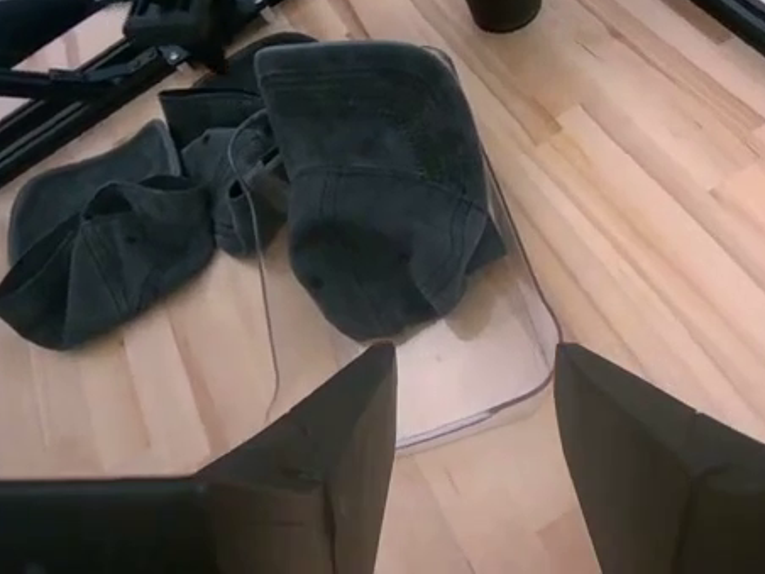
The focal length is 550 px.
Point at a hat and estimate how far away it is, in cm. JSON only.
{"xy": [393, 234], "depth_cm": 36.8}
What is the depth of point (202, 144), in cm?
50.0
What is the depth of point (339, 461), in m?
0.061
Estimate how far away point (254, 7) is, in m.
0.584
